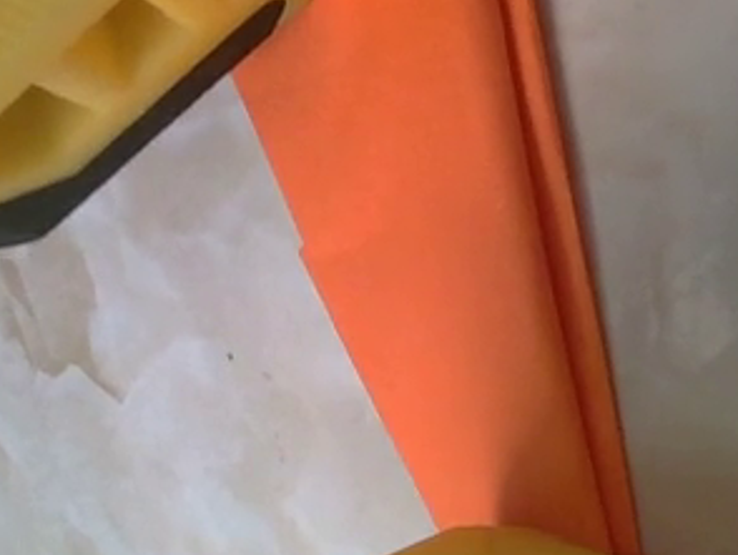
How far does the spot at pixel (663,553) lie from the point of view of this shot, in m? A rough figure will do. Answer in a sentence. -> In camera coordinates, the spot at pixel (663,553) has a depth of 0.08 m.
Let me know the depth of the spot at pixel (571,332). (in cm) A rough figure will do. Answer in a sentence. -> In this image, the depth of the spot at pixel (571,332) is roughly 8 cm.
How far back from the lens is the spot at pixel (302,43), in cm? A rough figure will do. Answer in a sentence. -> The spot at pixel (302,43) is at a depth of 10 cm.
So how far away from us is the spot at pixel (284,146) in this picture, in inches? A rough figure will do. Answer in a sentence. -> The spot at pixel (284,146) appears at a camera distance of 4 in.
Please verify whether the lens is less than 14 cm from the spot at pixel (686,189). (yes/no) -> yes
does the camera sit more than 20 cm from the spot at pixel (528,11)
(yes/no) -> no
